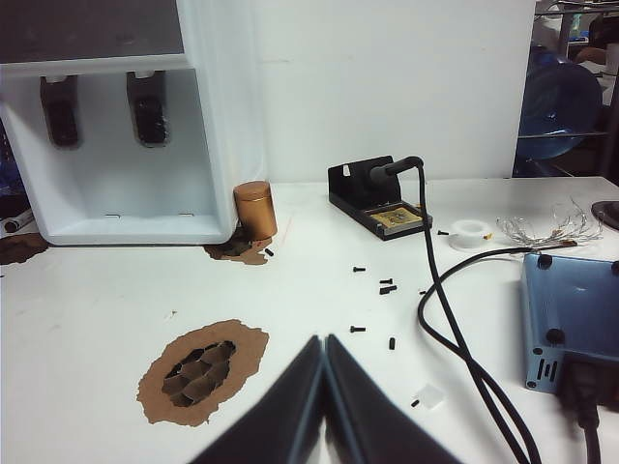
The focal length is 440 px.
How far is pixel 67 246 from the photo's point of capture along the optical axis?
0.588 m

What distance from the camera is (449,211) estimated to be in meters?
0.621

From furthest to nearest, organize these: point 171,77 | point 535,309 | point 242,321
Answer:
point 171,77 > point 242,321 > point 535,309

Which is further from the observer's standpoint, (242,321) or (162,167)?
(162,167)

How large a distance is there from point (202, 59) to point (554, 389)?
0.442 m

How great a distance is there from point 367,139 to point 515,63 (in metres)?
0.246

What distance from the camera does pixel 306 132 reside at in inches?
29.06

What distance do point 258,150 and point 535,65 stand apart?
1.671 ft

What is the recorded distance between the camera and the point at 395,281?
46.4 centimetres

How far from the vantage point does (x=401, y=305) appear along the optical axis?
0.425 meters

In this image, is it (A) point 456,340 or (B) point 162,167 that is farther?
(B) point 162,167

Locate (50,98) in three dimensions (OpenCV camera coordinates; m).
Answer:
(-0.302, -0.152, 0.505)

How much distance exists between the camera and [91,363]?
37.5cm

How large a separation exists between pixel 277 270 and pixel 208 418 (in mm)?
209

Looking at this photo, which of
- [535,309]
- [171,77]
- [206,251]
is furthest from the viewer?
[206,251]

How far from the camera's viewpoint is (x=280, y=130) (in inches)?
29.07

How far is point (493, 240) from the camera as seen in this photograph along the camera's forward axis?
1.748 feet

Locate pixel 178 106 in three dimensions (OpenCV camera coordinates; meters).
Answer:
(-0.157, -0.143, 0.507)

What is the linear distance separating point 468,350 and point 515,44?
506 millimetres

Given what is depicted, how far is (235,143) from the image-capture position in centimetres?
57.4

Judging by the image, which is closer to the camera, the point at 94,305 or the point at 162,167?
the point at 94,305

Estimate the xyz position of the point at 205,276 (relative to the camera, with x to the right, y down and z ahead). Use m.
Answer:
(-0.123, 0.052, 0.494)

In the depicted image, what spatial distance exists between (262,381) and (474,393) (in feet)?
0.520
